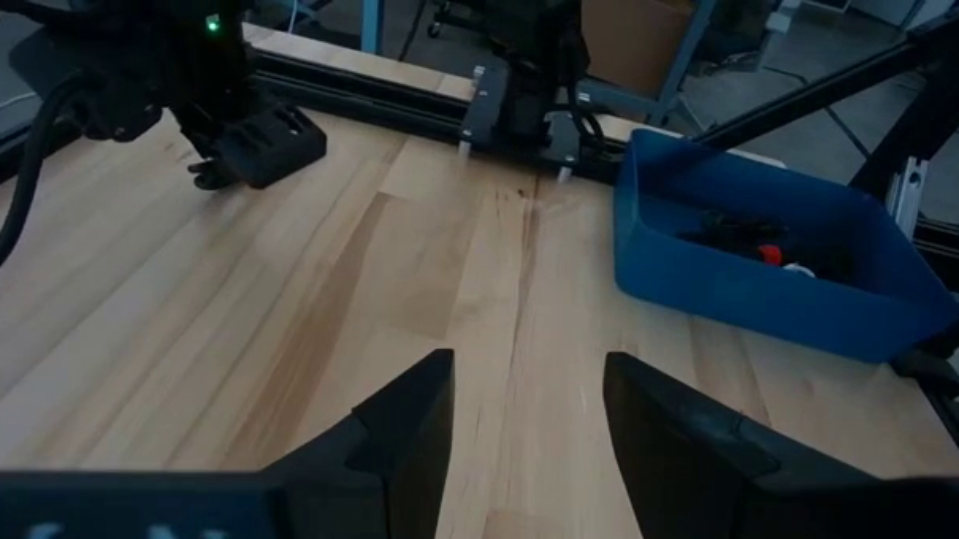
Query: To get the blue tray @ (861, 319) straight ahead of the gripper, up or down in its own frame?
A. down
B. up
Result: A. down
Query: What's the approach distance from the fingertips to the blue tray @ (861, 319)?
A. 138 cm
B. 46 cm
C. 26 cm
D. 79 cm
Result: C. 26 cm
